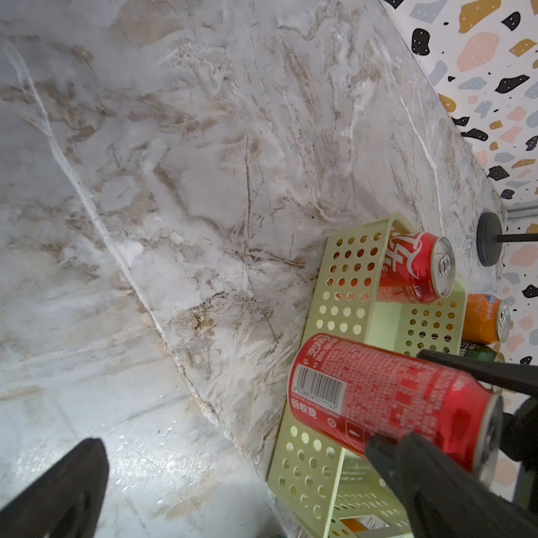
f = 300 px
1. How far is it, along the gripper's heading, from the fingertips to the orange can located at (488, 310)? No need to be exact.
Something like 27 centimeters.
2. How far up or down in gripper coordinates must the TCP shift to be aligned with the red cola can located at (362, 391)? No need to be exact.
Shift 4 centimeters down.
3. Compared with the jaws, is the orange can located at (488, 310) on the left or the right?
That's right.
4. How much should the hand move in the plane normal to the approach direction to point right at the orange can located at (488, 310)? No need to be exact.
Go 31 centimeters right and 12 centimeters down.
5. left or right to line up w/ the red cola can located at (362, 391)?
Looks like right.
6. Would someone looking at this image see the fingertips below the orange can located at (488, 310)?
Yes.
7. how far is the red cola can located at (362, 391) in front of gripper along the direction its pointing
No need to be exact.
6 centimeters from the fingertips.
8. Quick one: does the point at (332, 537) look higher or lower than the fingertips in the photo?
In the photo, the point at (332, 537) appears lower than the fingertips.
